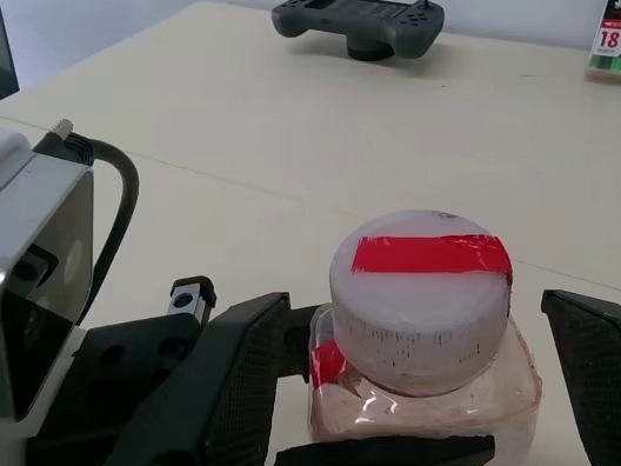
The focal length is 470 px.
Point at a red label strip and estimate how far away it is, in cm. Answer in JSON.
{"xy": [468, 252], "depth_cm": 9.7}
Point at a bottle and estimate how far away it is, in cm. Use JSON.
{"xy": [419, 351], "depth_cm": 9.0}
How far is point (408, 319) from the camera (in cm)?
8.8
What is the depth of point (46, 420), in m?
0.103
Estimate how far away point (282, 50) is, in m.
0.610
